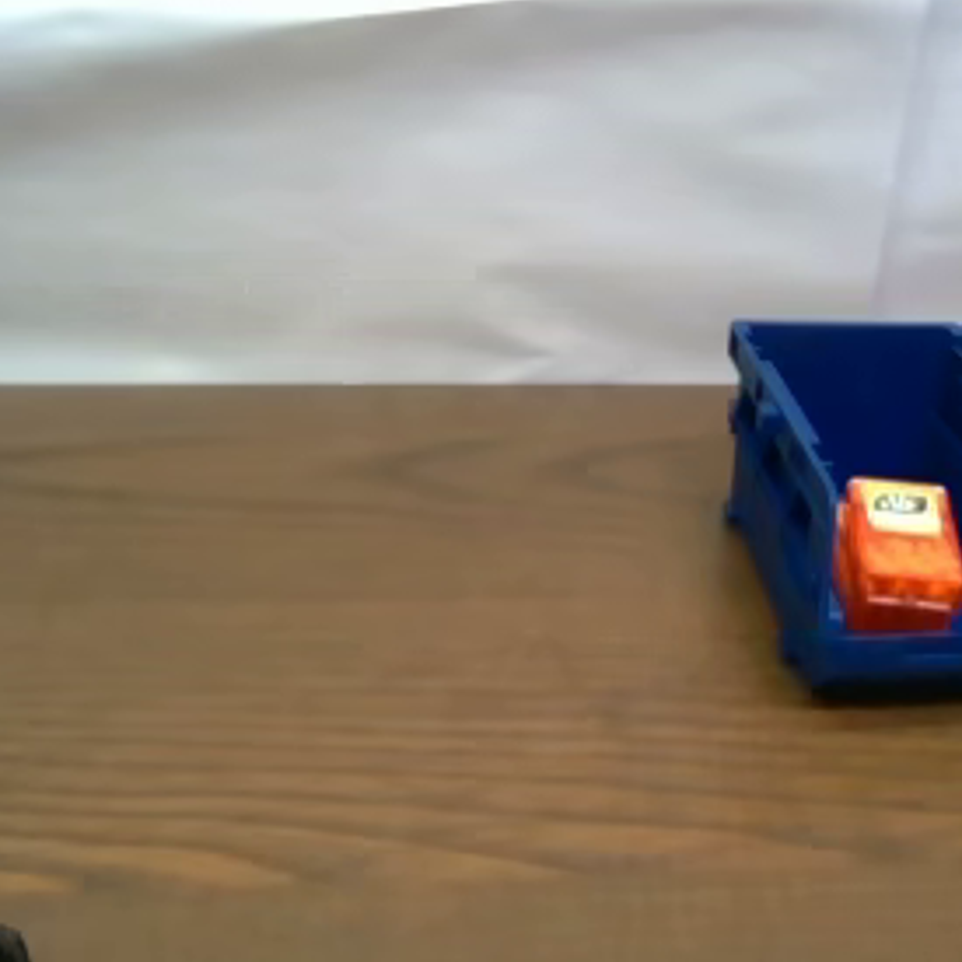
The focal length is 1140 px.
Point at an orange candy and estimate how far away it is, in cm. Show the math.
Location: (904, 571)
Endpoints: (837, 554), (960, 554)
Size in the image = 960 − 837 = 123 px
Physical size ≈ 4.1 cm
Distance = focal length × physical size ÷ size in the image = 1140 × 4.1 ÷ 123 = 38.0 cm
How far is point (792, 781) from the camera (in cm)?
35.6
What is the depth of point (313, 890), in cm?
31.4
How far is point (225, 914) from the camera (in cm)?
30.6
